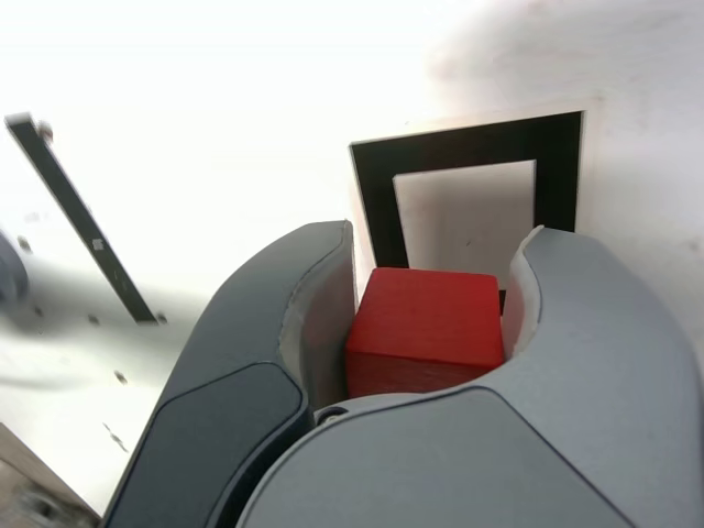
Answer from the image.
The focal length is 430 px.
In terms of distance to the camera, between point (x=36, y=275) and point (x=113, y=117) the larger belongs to point (x=36, y=275).
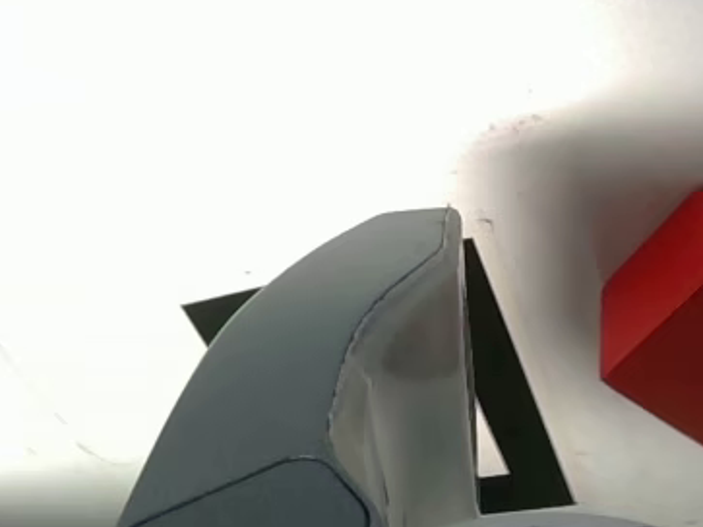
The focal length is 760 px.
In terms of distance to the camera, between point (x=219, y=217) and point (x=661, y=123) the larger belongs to point (x=219, y=217).
